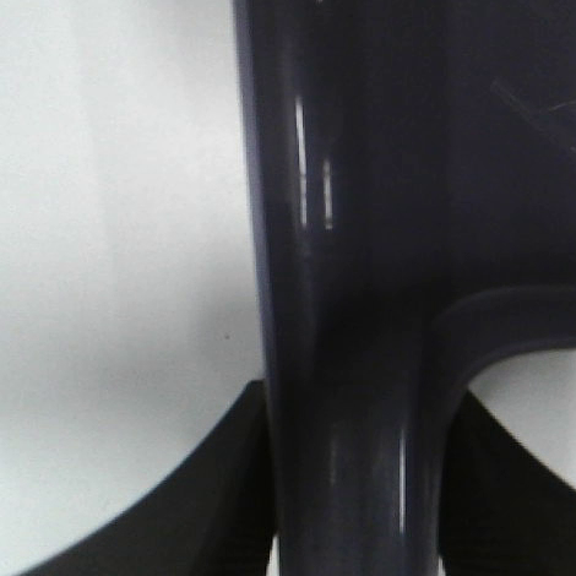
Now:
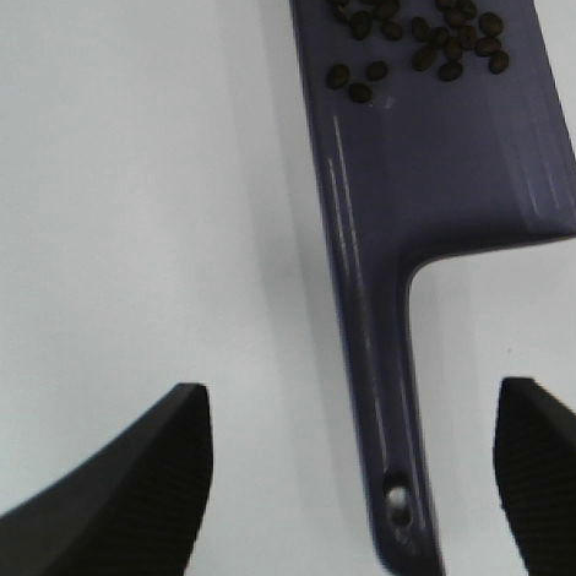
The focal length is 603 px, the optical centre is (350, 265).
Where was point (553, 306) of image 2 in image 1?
out of view
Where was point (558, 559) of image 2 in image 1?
on the gripper
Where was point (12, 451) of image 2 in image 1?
out of view
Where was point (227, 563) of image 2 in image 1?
out of view
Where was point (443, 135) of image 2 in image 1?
out of view
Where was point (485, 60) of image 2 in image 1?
out of view
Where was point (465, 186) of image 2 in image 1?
out of view
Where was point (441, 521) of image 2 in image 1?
out of view
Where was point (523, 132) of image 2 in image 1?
out of view
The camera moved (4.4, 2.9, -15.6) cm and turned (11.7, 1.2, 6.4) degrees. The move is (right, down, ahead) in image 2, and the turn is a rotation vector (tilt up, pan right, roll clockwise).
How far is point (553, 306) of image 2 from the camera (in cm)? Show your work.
Match in image 1: out of view, so can't triangulate
Depth ≈ 28.7 cm
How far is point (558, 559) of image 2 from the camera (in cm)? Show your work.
Match in image 1: it moves with the camera, so can't triangulate
Depth ≈ 9.2 cm
